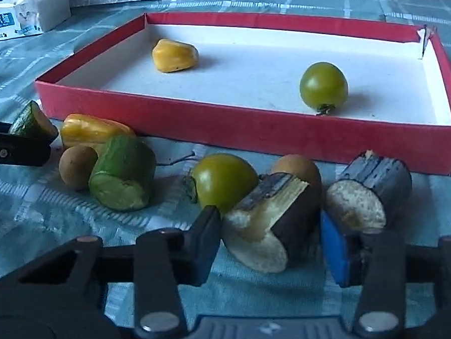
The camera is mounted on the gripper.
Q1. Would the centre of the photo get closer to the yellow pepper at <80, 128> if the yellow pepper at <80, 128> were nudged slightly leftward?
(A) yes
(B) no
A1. (B) no

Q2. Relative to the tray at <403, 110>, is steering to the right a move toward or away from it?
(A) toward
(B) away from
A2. (A) toward

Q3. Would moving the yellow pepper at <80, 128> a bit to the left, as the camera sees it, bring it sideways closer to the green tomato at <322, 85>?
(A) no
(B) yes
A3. (A) no

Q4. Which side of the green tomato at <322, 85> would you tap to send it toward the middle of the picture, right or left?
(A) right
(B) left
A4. (A) right

